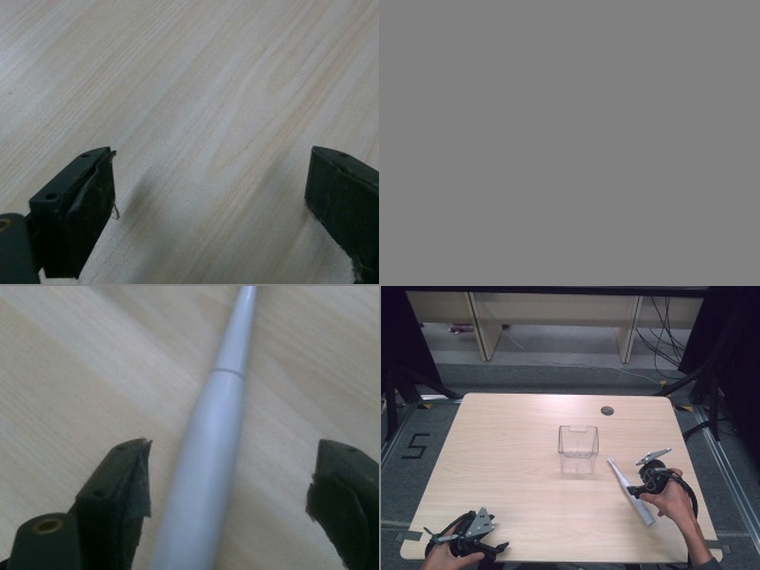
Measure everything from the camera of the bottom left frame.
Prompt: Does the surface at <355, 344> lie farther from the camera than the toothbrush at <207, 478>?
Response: Yes.

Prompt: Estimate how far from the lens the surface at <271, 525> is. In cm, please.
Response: 14.8

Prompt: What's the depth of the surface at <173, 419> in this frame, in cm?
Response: 16.2

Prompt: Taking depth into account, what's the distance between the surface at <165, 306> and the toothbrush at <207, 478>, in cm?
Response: 9.3

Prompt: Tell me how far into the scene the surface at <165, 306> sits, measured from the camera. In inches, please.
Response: 6.9

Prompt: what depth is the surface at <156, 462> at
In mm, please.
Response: 157

